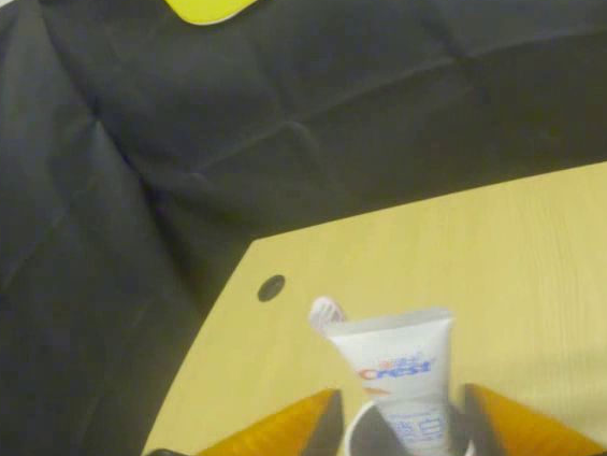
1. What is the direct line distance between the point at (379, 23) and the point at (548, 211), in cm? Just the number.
40.5
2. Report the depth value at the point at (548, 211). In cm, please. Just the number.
36.8
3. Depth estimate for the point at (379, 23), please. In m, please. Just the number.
0.436
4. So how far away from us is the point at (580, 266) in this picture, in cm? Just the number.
27.0
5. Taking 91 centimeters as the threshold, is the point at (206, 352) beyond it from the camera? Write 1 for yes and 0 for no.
0
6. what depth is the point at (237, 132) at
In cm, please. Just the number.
66.3
